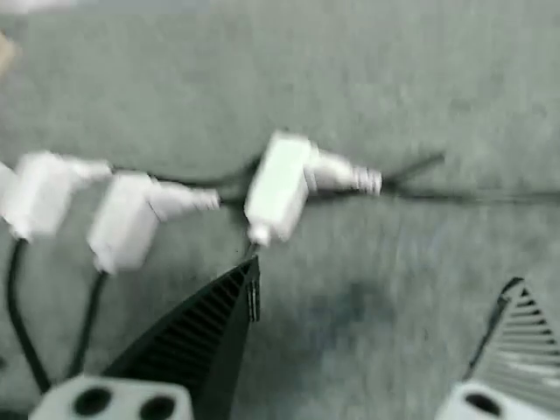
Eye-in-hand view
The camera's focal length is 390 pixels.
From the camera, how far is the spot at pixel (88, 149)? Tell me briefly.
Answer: About 29.4 centimeters.
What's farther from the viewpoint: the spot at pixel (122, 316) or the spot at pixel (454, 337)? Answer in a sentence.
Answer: I'd go with the spot at pixel (122, 316).
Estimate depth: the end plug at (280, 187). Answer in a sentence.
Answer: The depth is 20.0 centimeters.
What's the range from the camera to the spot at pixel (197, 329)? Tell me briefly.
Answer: Maybe 9.6 centimeters.
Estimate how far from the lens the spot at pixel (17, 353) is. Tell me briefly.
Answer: Around 21.5 centimeters.
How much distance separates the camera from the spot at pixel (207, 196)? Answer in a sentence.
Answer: Its depth is about 22.9 centimeters.
